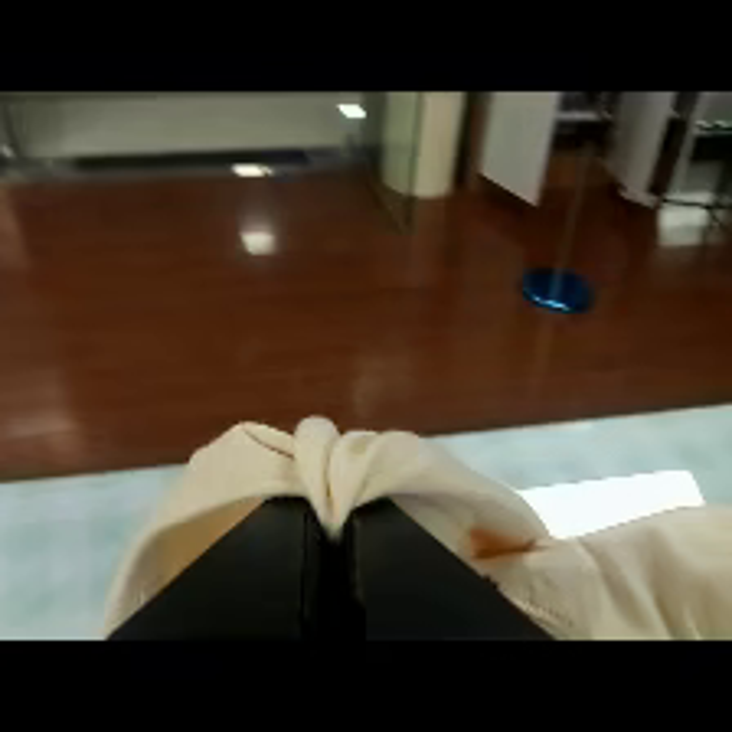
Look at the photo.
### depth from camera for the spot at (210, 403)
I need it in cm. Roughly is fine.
About 95 centimetres.

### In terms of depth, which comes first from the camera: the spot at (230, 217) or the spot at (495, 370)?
The spot at (495, 370).

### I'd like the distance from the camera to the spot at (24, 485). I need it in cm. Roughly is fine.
About 83 centimetres.

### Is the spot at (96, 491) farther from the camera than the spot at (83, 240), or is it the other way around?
The spot at (83, 240).

